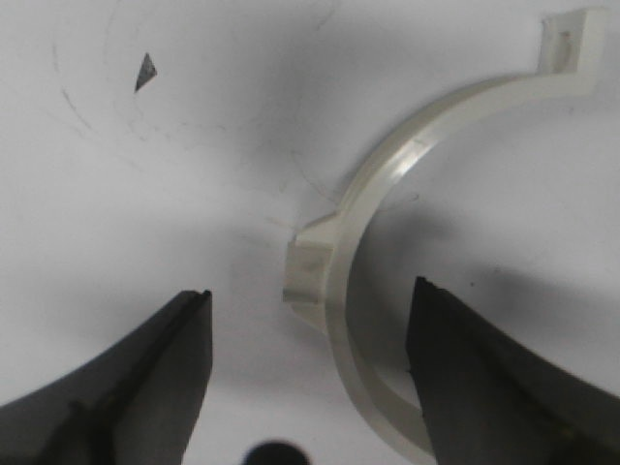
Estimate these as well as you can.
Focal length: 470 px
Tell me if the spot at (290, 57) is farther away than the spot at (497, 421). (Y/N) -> Y.
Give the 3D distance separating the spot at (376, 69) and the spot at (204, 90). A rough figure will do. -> That's roughly 2 in.
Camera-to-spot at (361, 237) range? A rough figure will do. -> It's 6 in away.
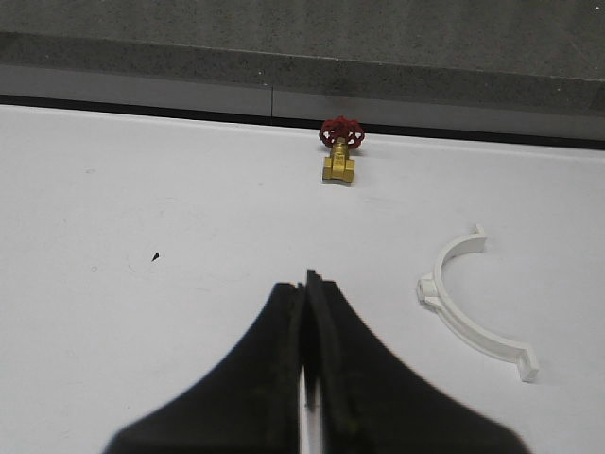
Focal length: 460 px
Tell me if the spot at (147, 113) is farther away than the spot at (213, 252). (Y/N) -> Y.
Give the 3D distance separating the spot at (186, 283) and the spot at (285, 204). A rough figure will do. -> That's roughly 5 in.
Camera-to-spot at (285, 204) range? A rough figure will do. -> It's 19 in away.
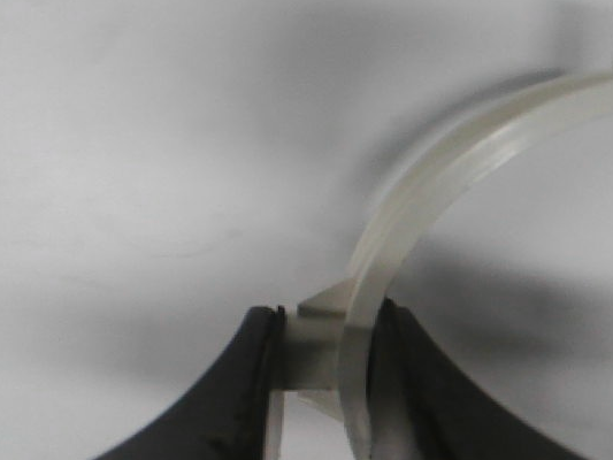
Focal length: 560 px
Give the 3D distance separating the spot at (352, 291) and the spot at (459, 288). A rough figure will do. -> That's roughly 2 in.
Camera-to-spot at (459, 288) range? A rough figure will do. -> It's 6 in away.
